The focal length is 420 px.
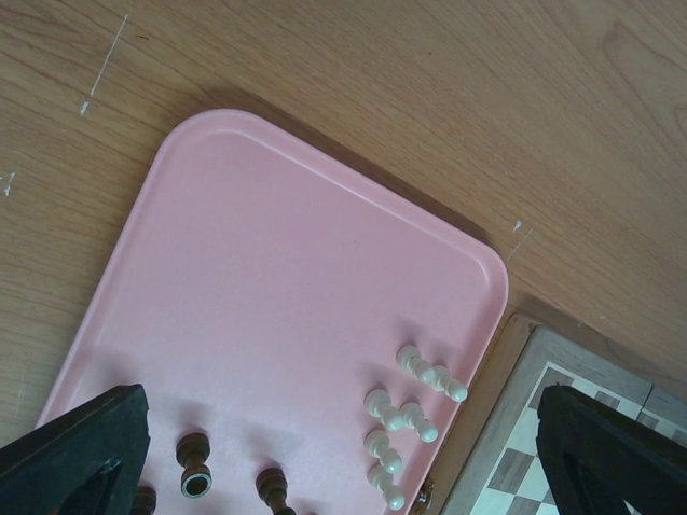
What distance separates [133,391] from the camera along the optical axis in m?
0.089

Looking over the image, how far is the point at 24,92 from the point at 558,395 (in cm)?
21.6

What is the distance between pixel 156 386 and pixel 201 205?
0.306ft

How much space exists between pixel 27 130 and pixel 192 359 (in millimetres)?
125

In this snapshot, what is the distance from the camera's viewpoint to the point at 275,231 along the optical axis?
21.7 centimetres

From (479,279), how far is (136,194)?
20.5 cm

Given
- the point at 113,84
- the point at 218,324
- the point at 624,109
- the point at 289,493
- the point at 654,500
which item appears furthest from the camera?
the point at 624,109

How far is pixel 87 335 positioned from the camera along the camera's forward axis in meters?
0.189

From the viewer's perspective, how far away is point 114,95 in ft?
0.597

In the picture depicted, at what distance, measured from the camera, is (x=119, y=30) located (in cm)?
17.8

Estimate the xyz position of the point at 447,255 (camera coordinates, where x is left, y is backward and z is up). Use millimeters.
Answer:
(-64, -260, 1)

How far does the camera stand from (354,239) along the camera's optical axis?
0.235 meters

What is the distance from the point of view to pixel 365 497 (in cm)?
27.2

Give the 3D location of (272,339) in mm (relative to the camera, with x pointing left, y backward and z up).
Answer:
(39, -228, -45)

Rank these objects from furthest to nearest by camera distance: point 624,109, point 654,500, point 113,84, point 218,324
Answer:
point 624,109, point 218,324, point 113,84, point 654,500

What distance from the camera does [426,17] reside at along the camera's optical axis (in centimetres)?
22.9

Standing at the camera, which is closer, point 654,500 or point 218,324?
point 654,500

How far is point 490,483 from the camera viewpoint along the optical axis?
283 millimetres

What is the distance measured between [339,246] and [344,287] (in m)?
0.024

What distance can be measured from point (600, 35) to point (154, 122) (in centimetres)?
28.2

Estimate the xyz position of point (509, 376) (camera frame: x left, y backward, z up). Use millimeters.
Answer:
(-108, -274, -78)

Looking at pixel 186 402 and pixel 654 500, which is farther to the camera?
pixel 186 402
